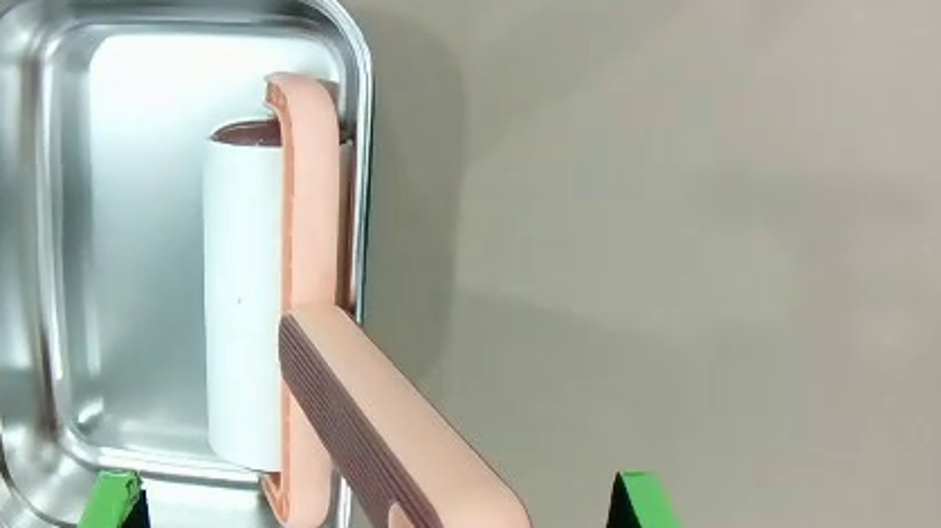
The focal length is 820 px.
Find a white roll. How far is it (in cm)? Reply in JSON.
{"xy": [241, 169], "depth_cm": 22.0}
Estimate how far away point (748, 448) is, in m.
0.28
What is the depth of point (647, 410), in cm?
28.2
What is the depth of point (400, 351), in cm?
27.9
